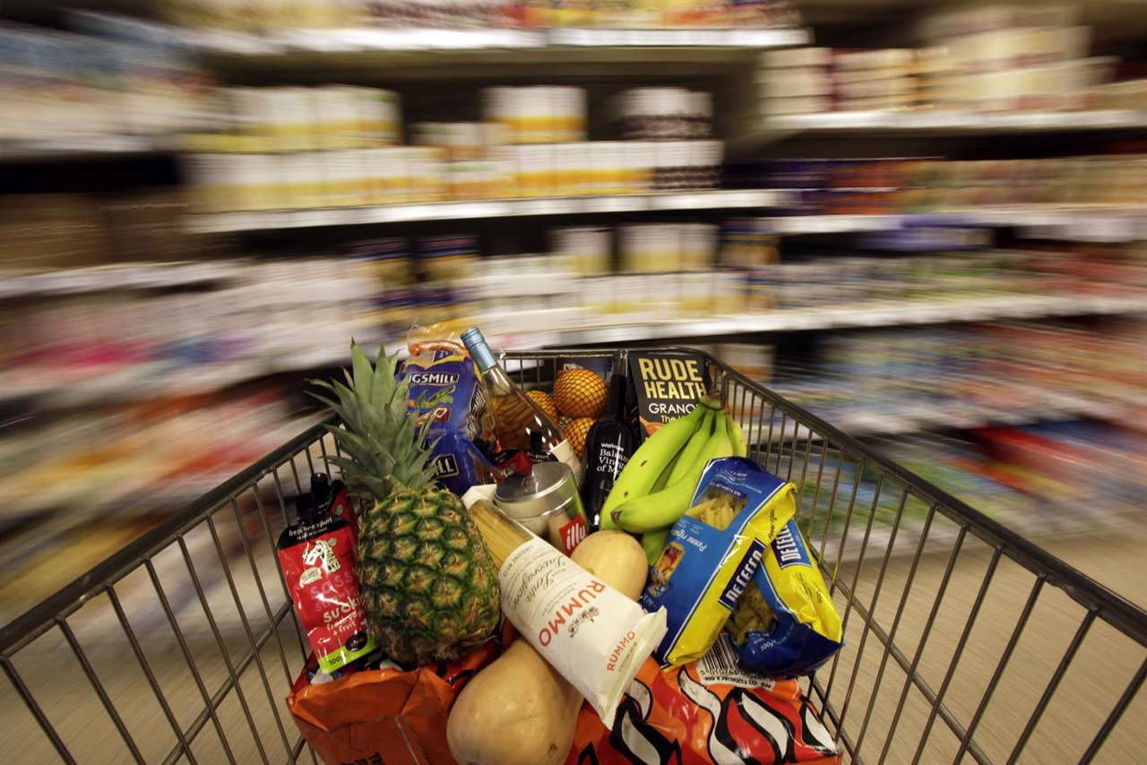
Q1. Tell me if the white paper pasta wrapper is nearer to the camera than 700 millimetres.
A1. Yes

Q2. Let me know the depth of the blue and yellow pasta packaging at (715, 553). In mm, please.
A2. About 541 millimetres

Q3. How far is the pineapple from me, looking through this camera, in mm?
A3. About 500 millimetres

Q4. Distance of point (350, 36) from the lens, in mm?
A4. About 772 millimetres

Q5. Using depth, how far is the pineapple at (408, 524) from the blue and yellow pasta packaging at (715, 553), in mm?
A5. About 276 millimetres

